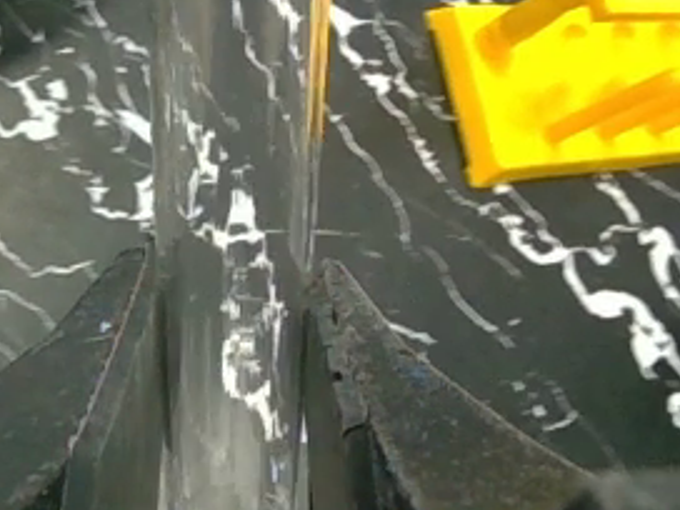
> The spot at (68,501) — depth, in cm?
It's 7.7 cm away.
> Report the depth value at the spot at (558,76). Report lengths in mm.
The spot at (558,76) sits about 472 mm away.
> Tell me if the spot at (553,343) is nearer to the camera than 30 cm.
no
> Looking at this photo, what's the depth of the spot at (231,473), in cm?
Roughly 13.0 cm from the viewpoint.
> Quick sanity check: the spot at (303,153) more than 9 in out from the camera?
no
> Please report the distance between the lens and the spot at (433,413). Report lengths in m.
Depth: 0.095 m.
